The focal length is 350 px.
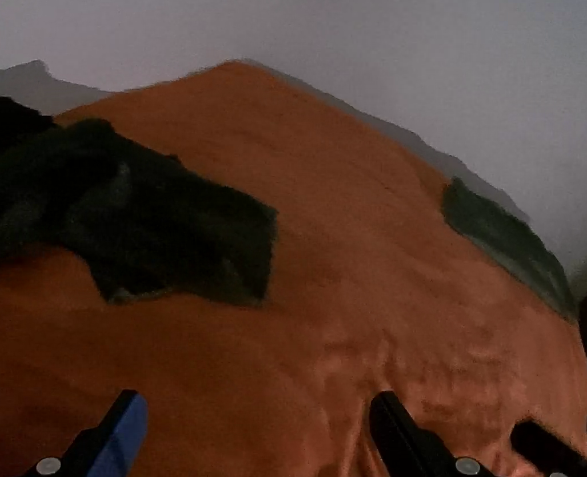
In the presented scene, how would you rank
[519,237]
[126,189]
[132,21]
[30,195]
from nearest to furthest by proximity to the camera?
[30,195] → [126,189] → [132,21] → [519,237]

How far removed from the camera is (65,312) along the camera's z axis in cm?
29.9

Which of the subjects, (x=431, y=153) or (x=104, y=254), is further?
(x=431, y=153)

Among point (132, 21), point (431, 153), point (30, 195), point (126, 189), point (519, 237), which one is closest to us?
point (30, 195)

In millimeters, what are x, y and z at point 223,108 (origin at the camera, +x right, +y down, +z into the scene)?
(-166, -329, 831)

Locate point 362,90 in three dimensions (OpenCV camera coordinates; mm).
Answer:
(277, -589, 1285)

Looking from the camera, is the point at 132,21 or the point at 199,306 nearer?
the point at 199,306

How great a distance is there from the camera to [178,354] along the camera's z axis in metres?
0.320

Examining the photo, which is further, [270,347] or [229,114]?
[229,114]

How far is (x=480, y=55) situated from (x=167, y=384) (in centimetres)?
135.6

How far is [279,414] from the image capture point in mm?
314

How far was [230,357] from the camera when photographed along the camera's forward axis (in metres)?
0.340

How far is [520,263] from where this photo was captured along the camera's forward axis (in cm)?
82.6

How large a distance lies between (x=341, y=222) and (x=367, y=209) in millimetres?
106

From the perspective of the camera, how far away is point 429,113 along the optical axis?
1234 millimetres

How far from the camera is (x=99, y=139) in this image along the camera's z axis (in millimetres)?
369

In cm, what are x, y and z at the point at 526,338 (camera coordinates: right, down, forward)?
(51.3, 19.0, 62.3)

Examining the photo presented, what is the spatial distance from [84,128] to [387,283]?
1.598ft

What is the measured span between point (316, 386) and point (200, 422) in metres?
0.135

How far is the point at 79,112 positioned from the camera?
62.6 cm

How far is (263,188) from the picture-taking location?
615 mm

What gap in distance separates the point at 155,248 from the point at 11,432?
26.2cm

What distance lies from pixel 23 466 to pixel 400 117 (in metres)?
1.445
